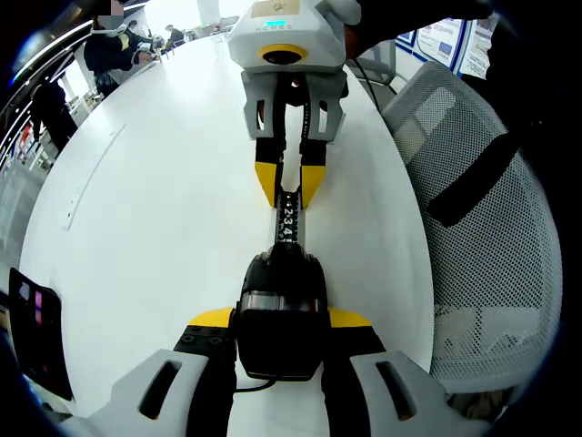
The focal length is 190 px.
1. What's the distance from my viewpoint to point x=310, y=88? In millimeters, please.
127 mm
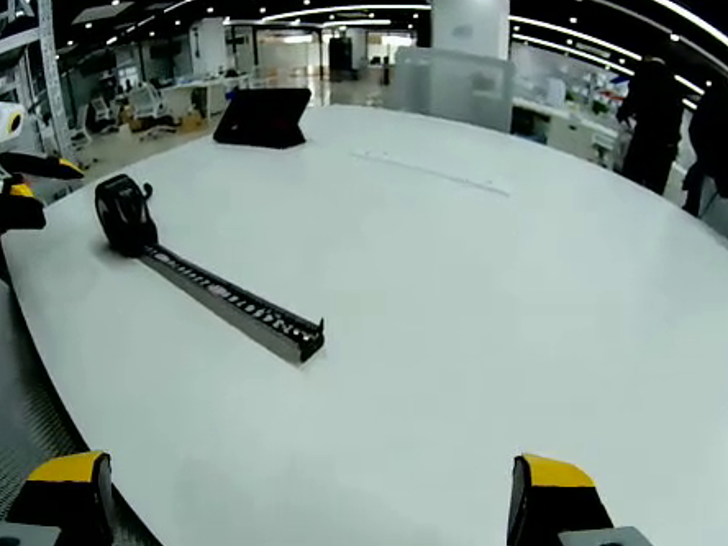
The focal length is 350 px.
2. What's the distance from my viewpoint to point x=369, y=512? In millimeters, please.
148 mm
